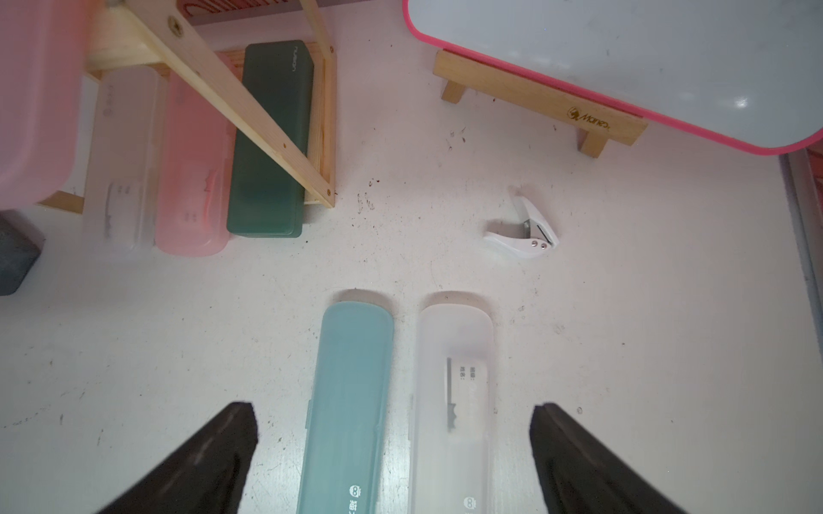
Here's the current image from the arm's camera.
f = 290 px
In the camera image, with column numbers increasing leftward, does the wooden easel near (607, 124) have a smaller or larger column number than the gripper? Answer: Smaller
Assuming x increases rightward, does the wooden easel have a smaller x-coordinate than the image's centre pixel? Answer: No
